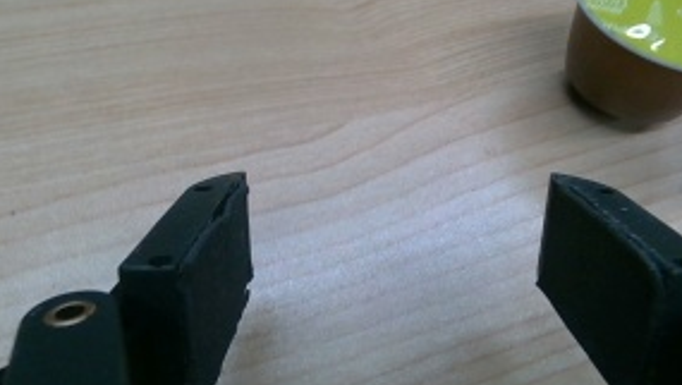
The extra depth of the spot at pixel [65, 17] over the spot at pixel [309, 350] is 5cm.
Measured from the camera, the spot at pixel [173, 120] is 15cm away.
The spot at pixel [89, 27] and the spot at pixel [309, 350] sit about 12cm from each other.
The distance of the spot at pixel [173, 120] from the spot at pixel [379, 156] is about 6cm.
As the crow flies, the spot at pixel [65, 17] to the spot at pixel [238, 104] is 7cm.
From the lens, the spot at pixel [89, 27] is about 16cm away.
